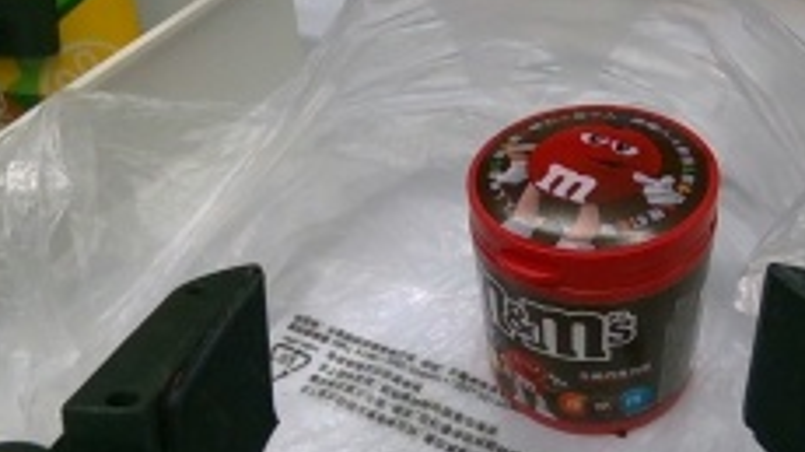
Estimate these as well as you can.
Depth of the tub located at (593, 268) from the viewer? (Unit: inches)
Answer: Approximately 7.0 inches.
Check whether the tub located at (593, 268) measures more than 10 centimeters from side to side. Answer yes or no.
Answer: no
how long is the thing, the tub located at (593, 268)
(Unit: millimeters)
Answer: About 93 millimeters, I think.
